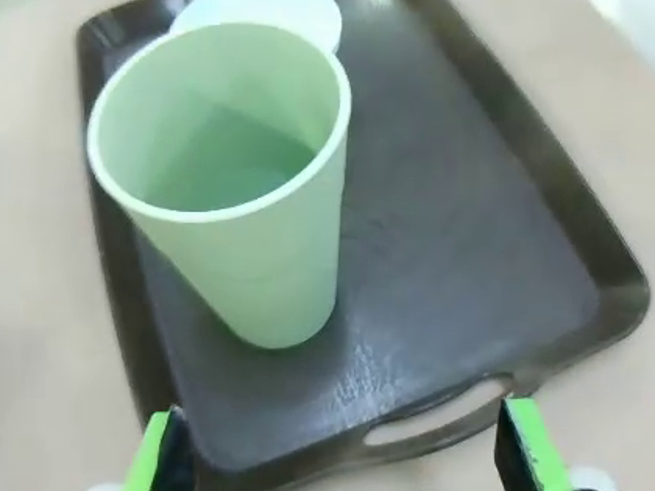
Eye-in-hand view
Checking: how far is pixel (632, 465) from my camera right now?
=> 0.267 meters
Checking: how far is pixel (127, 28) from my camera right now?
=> 0.431 meters
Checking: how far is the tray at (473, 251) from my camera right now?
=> 0.330 meters
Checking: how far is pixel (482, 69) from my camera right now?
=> 0.383 meters
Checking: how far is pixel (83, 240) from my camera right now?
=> 0.349 meters
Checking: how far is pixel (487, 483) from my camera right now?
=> 0.269 meters
